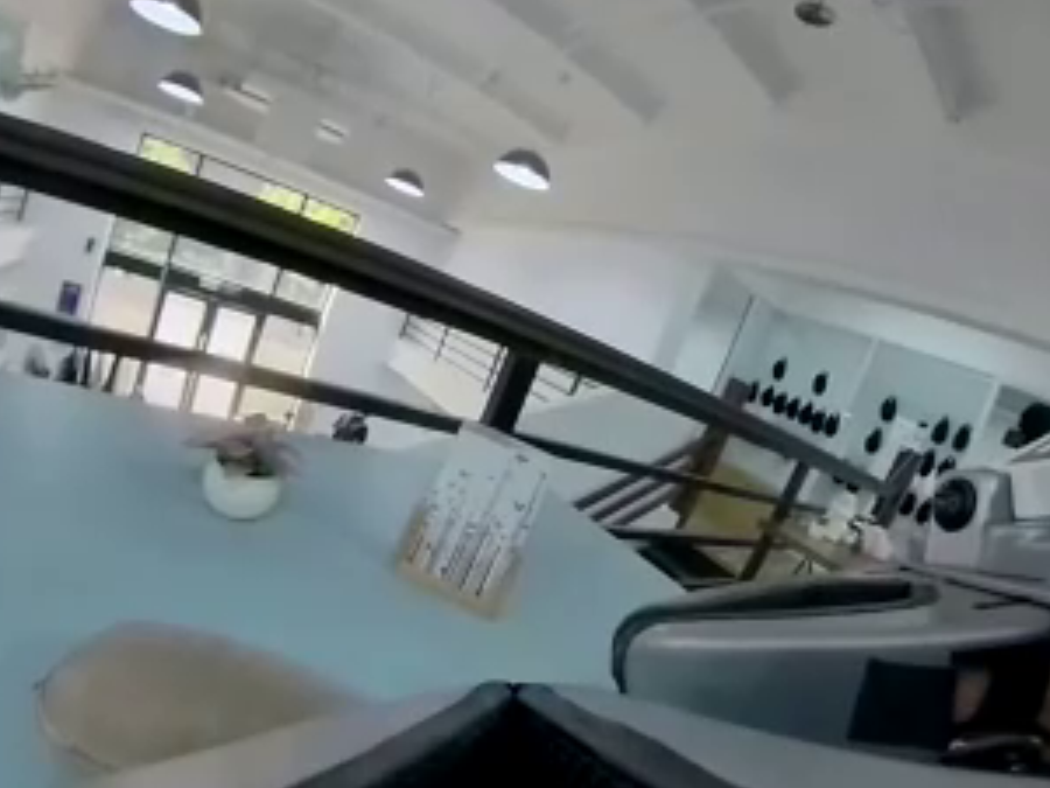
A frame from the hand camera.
[INFO] the small potted plant located at (246, 467) measured width: 0.074 m
[INFO] nearer the camera, the black railing located at (533, 348) or the small potted plant located at (246, 467): The small potted plant
